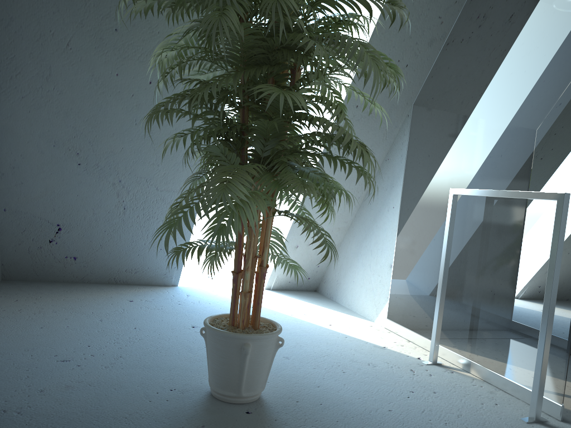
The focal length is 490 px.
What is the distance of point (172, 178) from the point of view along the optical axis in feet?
9.63

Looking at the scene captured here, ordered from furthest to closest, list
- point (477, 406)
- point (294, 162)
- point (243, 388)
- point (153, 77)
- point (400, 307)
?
point (400, 307) > point (153, 77) > point (477, 406) > point (243, 388) > point (294, 162)

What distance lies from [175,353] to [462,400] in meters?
1.21

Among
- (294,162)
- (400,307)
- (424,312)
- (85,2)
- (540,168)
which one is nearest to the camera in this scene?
(294,162)

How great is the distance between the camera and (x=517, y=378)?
209 cm

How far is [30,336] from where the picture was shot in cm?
217

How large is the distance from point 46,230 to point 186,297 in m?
0.95

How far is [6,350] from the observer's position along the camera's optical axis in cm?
197

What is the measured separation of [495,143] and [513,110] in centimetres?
17

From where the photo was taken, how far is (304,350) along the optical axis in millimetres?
2405

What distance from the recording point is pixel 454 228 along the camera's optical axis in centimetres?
253

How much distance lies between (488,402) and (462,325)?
0.48 meters

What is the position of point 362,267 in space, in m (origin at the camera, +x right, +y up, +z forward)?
(0.52, -0.36, 3.33)

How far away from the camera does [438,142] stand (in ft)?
8.88

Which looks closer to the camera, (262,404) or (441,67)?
(262,404)

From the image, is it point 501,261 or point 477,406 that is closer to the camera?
point 477,406

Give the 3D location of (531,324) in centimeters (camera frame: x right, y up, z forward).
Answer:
(102, -46, 204)

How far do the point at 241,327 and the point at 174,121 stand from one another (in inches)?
54.6

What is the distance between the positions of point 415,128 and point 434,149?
25 cm

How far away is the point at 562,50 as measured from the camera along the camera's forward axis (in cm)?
202

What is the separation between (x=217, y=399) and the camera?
1737 mm

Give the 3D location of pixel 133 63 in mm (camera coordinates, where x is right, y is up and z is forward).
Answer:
(-748, 740, 2434)

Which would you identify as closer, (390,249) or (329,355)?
(329,355)
